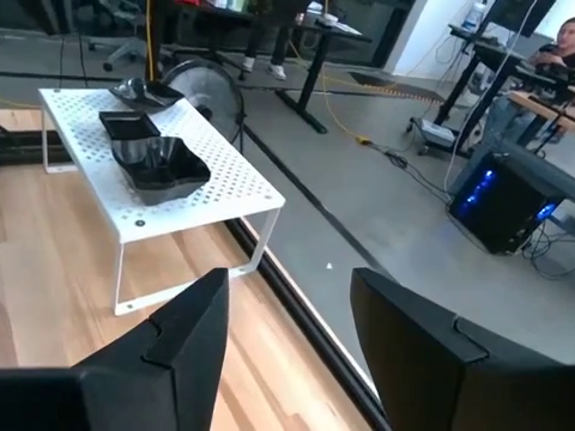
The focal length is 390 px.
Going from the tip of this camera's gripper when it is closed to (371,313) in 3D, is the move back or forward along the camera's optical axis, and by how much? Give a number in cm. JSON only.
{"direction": "back", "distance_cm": 1.7}

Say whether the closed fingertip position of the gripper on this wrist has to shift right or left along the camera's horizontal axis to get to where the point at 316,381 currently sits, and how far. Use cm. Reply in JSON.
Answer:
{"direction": "right", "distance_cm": 3.2}

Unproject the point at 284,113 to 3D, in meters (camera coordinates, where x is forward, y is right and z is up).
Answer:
(3.369, -0.032, 0.886)

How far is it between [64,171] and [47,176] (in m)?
0.029

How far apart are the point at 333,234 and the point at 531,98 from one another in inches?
62.78

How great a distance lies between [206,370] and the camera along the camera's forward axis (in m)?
0.078

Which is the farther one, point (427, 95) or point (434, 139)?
point (427, 95)

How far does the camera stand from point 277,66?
13.100 ft

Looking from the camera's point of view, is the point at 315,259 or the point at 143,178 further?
the point at 315,259

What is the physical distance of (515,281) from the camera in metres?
2.440

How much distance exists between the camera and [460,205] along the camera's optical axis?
2.813m

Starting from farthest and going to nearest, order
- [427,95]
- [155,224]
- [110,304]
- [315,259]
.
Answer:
[427,95] > [315,259] > [110,304] > [155,224]

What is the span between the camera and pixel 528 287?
2.440 metres

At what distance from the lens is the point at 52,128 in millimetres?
630

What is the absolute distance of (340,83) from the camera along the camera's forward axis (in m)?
4.479

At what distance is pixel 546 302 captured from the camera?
2.373 meters

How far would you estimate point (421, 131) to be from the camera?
363.9 cm

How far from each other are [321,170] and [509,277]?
1.351m

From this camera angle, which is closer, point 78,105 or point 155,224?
point 155,224

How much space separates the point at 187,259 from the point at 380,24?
5.141 m

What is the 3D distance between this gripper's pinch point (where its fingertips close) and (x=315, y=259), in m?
1.910

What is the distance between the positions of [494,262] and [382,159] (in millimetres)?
1151

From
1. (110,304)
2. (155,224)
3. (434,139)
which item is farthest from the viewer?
(434,139)

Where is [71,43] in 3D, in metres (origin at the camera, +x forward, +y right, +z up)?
(3.123, -1.828, 1.452)

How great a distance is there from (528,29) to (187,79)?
250.0 centimetres

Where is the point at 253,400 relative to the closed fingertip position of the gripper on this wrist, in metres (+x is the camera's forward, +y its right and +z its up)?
(0.316, -0.041, -0.186)

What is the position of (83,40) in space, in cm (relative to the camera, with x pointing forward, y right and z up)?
(310.5, -171.2, 147.0)
